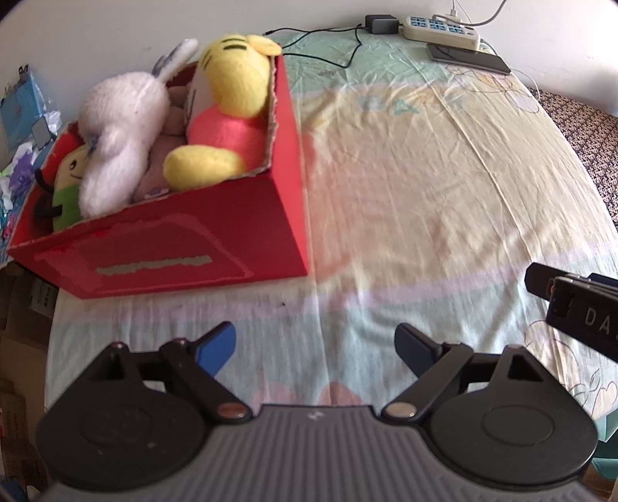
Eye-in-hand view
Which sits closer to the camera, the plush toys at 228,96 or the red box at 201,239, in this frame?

the plush toys

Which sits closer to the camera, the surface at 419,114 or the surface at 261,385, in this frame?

the surface at 261,385

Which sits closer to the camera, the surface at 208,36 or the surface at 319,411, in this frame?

the surface at 319,411

